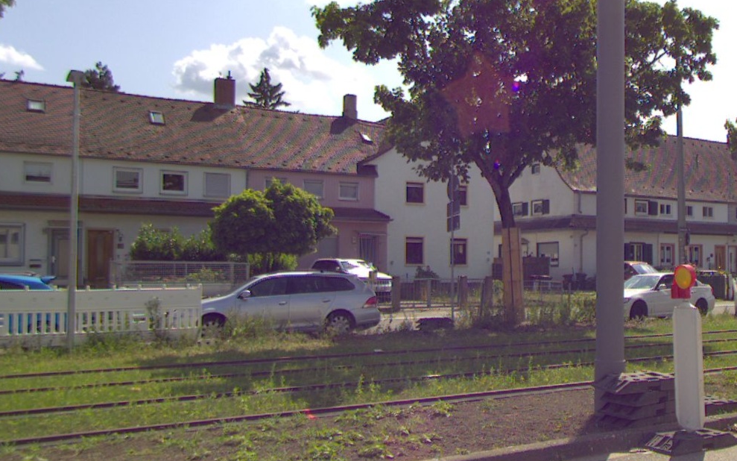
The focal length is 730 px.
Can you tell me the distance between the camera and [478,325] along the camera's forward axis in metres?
16.0

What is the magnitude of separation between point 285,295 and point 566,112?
23.6 feet

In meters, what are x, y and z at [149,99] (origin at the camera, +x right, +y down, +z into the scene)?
(-9.98, -5.83, 36.01)

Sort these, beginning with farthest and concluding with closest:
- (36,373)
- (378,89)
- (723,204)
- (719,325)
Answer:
(723,204)
(378,89)
(719,325)
(36,373)

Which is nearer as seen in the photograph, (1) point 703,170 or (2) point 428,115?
(2) point 428,115

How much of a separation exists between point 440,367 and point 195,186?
2397 cm

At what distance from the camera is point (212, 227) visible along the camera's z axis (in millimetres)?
24398

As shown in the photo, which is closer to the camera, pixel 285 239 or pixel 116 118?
pixel 285 239

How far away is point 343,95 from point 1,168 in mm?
16737

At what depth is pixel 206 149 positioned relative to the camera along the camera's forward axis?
33527mm

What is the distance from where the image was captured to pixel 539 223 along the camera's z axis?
42.3m

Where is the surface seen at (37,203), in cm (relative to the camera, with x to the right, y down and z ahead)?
(-1225, -96, 2974)

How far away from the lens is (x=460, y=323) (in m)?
16.0

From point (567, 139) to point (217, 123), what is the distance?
827 inches

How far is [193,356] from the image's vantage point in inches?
480

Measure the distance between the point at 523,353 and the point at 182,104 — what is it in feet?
92.5

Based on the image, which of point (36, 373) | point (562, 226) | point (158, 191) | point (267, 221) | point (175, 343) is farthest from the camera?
point (562, 226)

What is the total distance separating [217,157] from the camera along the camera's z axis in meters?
33.2

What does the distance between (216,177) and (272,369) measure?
23.6 metres

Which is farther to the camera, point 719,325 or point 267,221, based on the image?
point 267,221

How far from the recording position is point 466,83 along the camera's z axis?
645 inches

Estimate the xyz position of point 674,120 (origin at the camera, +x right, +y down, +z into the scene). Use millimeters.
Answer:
(13175, -4595, 30243)

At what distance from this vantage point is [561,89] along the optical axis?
1627 centimetres
